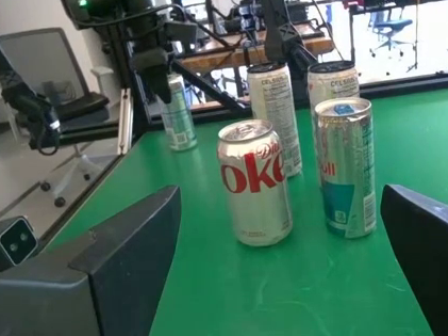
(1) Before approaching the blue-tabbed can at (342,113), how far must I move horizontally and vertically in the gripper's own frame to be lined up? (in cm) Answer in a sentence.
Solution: Aligning the claw with the blue-tabbed can at (342,113) in the end effector's frame takes 6.7cm right and 2.9cm down.
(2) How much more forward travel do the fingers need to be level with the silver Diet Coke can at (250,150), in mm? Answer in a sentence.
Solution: Counting only the direction the gripper points, the silver Diet Coke can at (250,150) is ahead of the jaw tips by 210mm.
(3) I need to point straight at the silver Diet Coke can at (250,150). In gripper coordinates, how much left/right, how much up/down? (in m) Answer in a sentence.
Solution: Aligning the claw with the silver Diet Coke can at (250,150) in the gripper's own frame takes 0.017m left and 0.065m down.
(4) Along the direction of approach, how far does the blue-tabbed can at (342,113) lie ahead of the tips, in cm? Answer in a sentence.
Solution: Only counting the approach direction, the blue-tabbed can at (342,113) is forward of the fingertip plane by 21.2cm.
